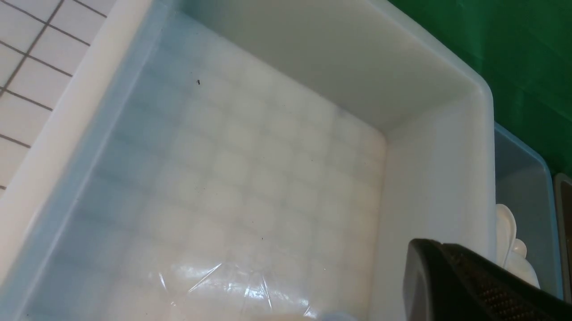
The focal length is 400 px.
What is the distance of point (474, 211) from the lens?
417 millimetres

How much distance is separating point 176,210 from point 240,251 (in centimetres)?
7.7

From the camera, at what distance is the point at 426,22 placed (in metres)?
0.46

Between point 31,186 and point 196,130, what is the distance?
21.1 cm

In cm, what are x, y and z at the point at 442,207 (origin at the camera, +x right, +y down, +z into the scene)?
(17.2, 4.7, 44.9)

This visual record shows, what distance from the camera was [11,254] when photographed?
0.696 ft

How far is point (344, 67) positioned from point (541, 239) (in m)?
0.39

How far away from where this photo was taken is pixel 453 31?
464mm

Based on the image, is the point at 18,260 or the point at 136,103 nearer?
the point at 18,260

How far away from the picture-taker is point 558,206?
617 millimetres

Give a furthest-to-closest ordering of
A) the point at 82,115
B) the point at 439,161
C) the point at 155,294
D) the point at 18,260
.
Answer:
1. the point at 439,161
2. the point at 155,294
3. the point at 82,115
4. the point at 18,260

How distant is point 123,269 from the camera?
1.157 feet

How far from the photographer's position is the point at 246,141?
0.46m

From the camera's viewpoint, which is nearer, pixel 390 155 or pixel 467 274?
pixel 467 274

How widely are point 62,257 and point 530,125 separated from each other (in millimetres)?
598

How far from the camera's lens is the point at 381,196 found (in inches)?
21.24

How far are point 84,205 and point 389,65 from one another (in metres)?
0.35

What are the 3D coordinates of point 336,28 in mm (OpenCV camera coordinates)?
(54, -150, 441)

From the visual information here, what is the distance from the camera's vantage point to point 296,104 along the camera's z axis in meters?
0.51

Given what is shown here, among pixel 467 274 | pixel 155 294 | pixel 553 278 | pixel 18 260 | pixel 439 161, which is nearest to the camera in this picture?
pixel 467 274

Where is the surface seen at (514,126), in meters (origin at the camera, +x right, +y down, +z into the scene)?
(0.328, -0.056, 0.586)

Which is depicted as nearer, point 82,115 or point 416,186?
point 82,115

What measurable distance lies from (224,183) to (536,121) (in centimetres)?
44.6
